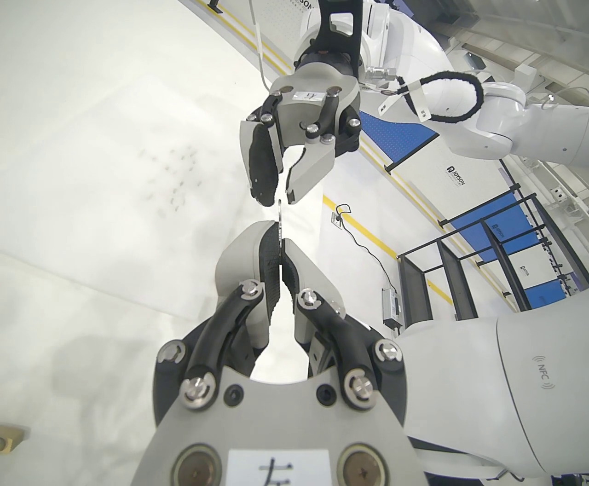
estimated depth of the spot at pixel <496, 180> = 2.983 meters
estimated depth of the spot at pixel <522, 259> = 3.618 meters
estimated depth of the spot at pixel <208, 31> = 0.477 meters
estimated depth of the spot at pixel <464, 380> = 0.279 meters
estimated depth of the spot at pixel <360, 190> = 2.424 meters
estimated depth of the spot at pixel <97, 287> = 0.175 meters
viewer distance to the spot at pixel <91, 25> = 0.275 meters
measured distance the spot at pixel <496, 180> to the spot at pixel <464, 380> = 4.037 meters
